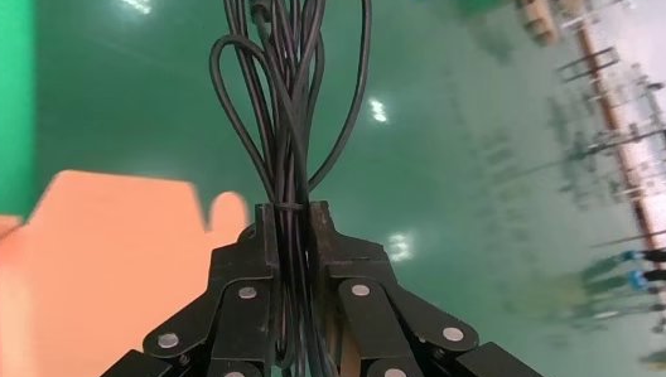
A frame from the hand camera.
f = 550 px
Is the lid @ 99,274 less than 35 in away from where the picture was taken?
Yes
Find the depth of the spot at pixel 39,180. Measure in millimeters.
448 mm
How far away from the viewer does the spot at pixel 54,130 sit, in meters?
0.476 m
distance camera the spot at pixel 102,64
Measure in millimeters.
545 mm
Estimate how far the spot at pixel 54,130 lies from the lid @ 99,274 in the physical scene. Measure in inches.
6.2 in
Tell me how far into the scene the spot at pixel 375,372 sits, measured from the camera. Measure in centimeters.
8.9 cm
